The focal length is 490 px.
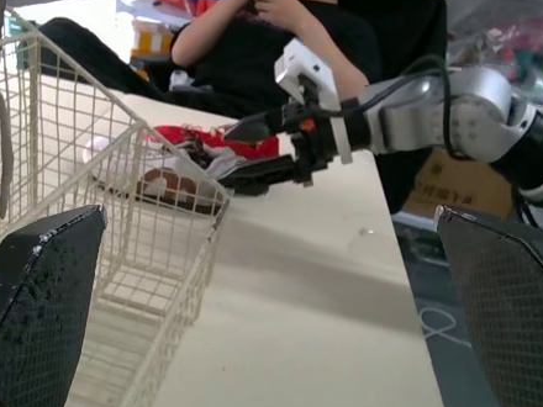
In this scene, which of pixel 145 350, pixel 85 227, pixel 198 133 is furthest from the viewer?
pixel 198 133

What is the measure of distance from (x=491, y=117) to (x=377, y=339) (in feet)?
0.632

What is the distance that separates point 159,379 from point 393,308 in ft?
0.688

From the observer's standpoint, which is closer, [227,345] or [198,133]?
[227,345]

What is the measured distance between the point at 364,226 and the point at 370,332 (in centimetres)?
16.5

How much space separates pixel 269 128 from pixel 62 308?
1.234 feet

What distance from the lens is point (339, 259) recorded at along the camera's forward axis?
46.5 cm

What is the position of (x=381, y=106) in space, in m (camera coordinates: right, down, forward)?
(0.091, -0.082, 0.414)

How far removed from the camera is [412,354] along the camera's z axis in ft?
1.241

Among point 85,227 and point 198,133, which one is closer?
point 85,227

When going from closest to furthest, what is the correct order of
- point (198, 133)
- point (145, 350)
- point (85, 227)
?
point (85, 227) → point (145, 350) → point (198, 133)

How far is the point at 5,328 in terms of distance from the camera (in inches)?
2.30

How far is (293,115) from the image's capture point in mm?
411

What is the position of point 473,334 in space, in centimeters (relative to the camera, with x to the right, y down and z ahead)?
(3.6, 2.4, 9.2)

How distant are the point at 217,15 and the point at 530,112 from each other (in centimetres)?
102.1

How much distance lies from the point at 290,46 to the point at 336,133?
83 mm

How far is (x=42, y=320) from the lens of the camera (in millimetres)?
68

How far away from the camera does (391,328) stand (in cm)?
39.7

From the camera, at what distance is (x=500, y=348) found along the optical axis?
0.272 ft

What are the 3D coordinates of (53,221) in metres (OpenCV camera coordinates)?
(-0.038, 0.003, 0.082)

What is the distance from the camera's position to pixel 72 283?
0.260 feet

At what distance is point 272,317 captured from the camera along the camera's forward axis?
373mm
